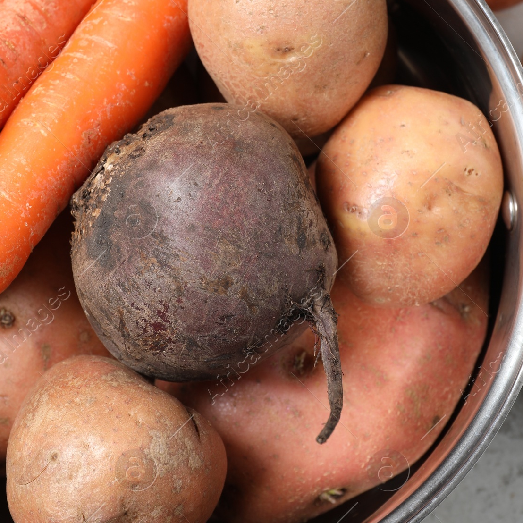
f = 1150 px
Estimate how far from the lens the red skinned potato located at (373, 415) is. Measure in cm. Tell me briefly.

About 34.5 cm.

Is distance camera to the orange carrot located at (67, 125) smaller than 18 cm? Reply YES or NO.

NO.

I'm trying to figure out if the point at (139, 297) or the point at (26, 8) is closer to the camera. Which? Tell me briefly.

The point at (139, 297) is closest.

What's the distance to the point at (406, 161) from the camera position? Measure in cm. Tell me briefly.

Close to 32.7 cm.

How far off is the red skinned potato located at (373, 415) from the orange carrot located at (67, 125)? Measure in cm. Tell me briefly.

approx 12.8 cm

